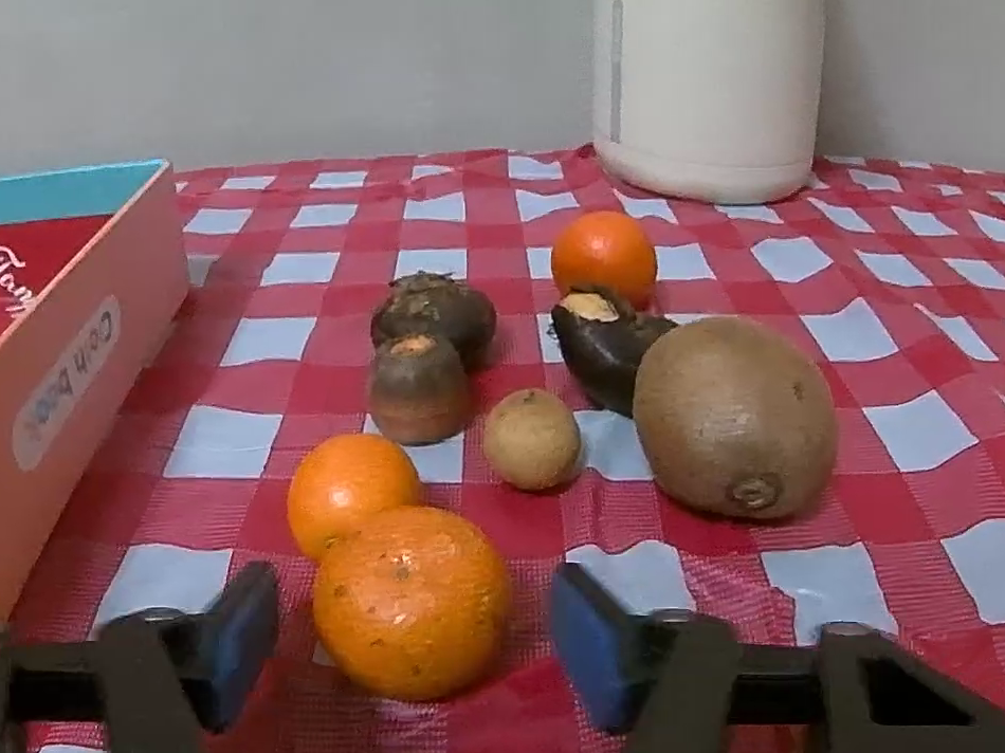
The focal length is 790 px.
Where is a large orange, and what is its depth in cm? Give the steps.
Pixel: (412, 602)
Edge pixels: (401, 702), (421, 504)
Size in pixels = √((421 - 401)² + (702 - 504)²) = 199 px
True size ≈ 3.9 cm
Depth = focal length · true size / size in pixels = 790 · 3.9 / 199 = 15.5 cm
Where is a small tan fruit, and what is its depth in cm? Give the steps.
Pixel: (530, 440)
Edge pixels: (511, 393), (552, 490)
Size in pixels = √((552 - 511)² + (490 - 393)²) = 105 px
True size ≈ 2.7 cm
Depth = focal length · true size / size in pixels = 790 · 2.7 / 105 = 20.3 cm
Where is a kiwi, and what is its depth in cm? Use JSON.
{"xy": [734, 417], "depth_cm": 17.5}
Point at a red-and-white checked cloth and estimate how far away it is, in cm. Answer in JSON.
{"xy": [999, 454], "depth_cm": 19.2}
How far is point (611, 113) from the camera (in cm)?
39.7
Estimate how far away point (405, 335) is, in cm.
23.5
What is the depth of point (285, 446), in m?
0.232
